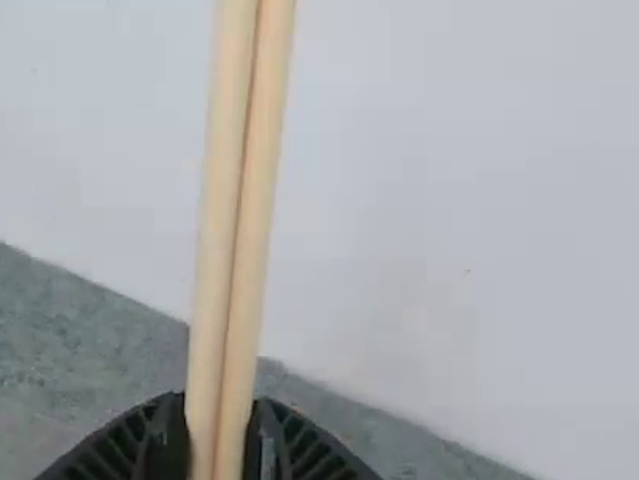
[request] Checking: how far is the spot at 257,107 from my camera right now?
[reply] 11.3 cm
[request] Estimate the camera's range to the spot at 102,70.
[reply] 38.5 cm
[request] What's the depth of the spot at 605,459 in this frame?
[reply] 47.7 cm
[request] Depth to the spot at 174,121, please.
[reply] 39.4 cm
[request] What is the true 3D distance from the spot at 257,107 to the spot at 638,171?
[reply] 30.7 cm
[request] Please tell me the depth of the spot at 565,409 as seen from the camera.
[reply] 45.9 cm
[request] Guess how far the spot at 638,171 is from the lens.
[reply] 36.8 cm
